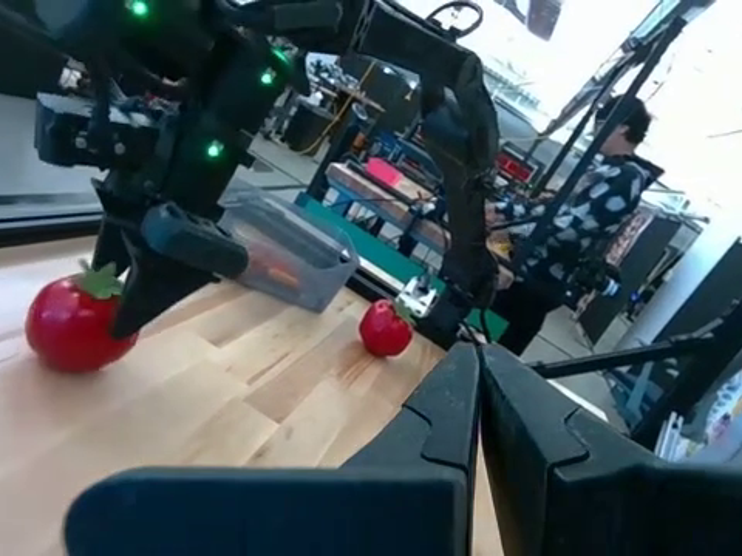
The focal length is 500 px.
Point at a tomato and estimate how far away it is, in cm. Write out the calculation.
Position in the image: (73, 345)
Edge pixels: (59, 280), (98, 368)
Apparent size = sqrt((98 - 59)**2 + (368 - 280)**2) = 96 px
Real size ~ 6.4 cm
Distance from the camera = focal length * real size / apparent size = 500 * 6.4 / 96 = 33.3 cm
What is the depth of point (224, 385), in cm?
42.0
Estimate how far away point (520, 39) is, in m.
4.690
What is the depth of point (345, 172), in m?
1.801
